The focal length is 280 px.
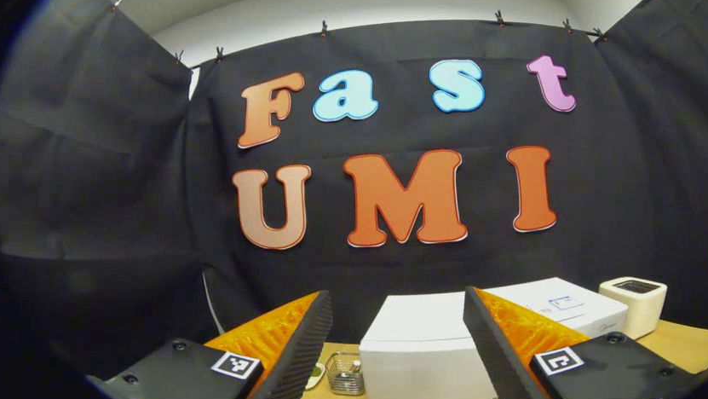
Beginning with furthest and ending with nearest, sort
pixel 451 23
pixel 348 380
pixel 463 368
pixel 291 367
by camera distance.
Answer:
1. pixel 451 23
2. pixel 348 380
3. pixel 463 368
4. pixel 291 367

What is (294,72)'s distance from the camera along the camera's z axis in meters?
0.986

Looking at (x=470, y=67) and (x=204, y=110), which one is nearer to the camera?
(x=470, y=67)

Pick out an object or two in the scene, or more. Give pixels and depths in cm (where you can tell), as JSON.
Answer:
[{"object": "white box-shaped appliance", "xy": [633, 303]}, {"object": "small glass container", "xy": [346, 373]}, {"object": "white microwave oven", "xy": [416, 365], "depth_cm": 32.6}]

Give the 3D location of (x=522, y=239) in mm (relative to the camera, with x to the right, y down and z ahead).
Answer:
(491, 148, 687)

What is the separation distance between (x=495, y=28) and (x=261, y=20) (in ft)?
5.666

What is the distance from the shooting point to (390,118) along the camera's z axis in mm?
855

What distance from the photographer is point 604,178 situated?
604mm

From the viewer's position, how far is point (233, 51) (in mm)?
1163

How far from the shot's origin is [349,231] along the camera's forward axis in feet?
2.764

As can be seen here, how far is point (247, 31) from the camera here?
1623mm

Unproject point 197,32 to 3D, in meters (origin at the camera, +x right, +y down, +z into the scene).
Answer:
(-1.479, -1.596, 1.688)

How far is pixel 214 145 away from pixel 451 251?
99.7 centimetres

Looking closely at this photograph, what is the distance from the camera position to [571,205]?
64.3cm

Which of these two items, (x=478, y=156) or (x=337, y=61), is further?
(x=337, y=61)

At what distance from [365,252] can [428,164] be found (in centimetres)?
36.3

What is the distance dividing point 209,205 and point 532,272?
3.785 ft

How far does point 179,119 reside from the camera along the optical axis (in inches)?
37.67
